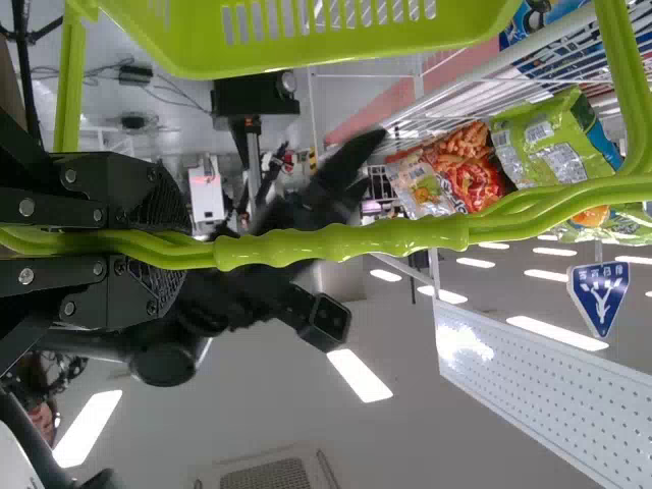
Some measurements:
### How far does the camera sit from the basket handles at x=347, y=235 in centimeters?
14.5 centimetres.

### How far does the camera sit from the spot at pixel x=487, y=233 in centimeters?
14.2 centimetres.

### How far does the camera sit from the spot at pixel x=283, y=56 in centimeters?
30.6 centimetres.

### How far does the camera sit from the spot at pixel x=341, y=20 in centimeters?
29.2 centimetres.

### How far does the camera sit from the spot at pixel x=195, y=32 in centimeters?
29.4 centimetres.

### How far does the camera sit from the spot at pixel x=262, y=57 in centimeters?
30.7 centimetres.

